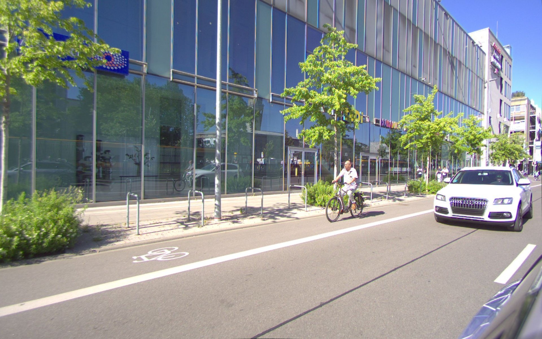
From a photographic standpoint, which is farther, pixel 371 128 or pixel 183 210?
pixel 371 128

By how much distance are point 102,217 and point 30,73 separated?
421 centimetres

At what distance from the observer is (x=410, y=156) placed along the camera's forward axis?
945 inches

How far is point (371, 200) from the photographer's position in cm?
1271

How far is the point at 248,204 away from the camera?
10.8 m

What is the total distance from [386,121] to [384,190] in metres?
5.87

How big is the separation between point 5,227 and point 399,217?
31.1ft

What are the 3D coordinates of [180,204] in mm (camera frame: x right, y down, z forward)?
(-3121, 1322, 10047)

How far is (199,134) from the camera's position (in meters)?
11.5

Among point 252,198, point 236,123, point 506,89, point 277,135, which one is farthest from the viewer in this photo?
point 506,89

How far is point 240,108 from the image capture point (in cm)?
1536

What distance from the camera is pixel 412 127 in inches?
713

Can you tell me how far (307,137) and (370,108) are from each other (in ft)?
32.7

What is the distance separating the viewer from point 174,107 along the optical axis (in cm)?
1098

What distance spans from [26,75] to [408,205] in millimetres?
12413

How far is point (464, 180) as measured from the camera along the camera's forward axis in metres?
9.44

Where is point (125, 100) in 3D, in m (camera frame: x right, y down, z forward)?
(-4.91, -2.19, 9.67)

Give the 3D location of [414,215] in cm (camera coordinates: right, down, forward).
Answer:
(484, 155, 920)

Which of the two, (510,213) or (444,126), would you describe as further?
(444,126)

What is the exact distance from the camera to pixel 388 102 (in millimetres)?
21580

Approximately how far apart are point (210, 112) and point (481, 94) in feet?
130

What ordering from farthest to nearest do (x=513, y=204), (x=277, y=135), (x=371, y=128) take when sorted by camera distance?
(x=371, y=128)
(x=277, y=135)
(x=513, y=204)

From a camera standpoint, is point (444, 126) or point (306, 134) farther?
point (444, 126)
